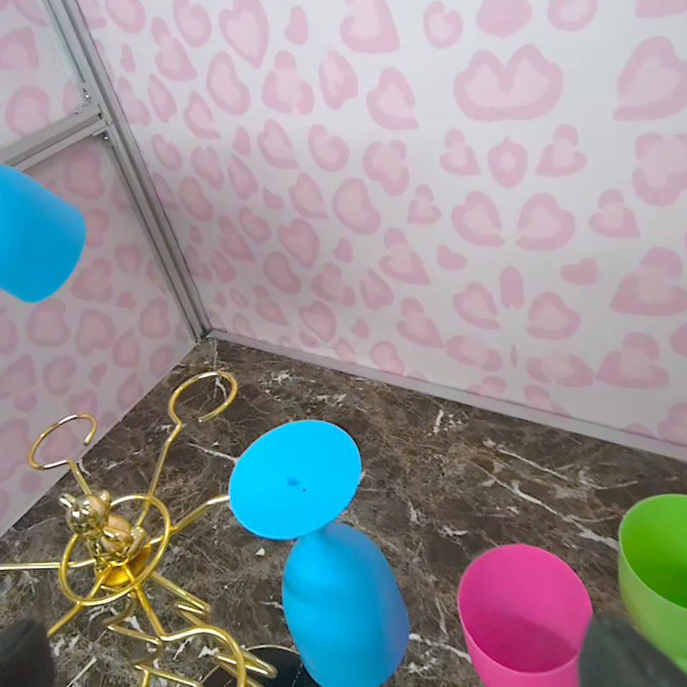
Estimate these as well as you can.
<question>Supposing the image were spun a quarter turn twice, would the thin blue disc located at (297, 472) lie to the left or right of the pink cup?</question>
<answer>right</answer>
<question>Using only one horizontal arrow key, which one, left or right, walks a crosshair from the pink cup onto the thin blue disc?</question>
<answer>left</answer>
